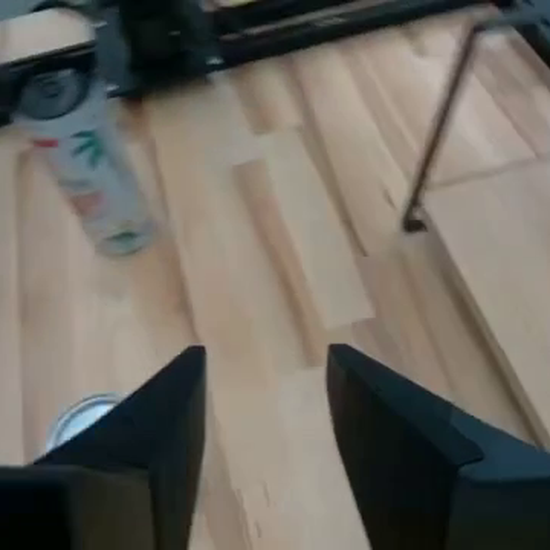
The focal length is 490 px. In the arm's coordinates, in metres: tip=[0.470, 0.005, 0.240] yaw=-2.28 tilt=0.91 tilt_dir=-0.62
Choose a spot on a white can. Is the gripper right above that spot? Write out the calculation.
White can: pixel (64, 116)
Spot straight below the gripper: (287, 503)
Gap right in the picture ≈ -0.119 m
Gap up in the picture ≈ 0.193 m
Picture right, in the arm's axes = (cos(yaw), sin(yaw)) = (cos(-2.28), sin(-2.28)) = (-0.651, -0.759)
Picture up, in the arm's axes = (-sin(yaw), cos(yaw)) = (0.759, -0.651)
Move = gap right * picture right + gap up * picture up = -0.119 * (-0.651, -0.759) + 0.193 * (0.759, -0.651) = (0.224, -0.035) m
New position = tip + move = (0.470, 0.005) + (0.224, -0.035) = (0.694, -0.030) m
Length of the move = sqrt(0.224^2 + (-0.035)^2) = 0.227 m
Lined up (within 0.02 m)? 0.227 >= 0.02, so no
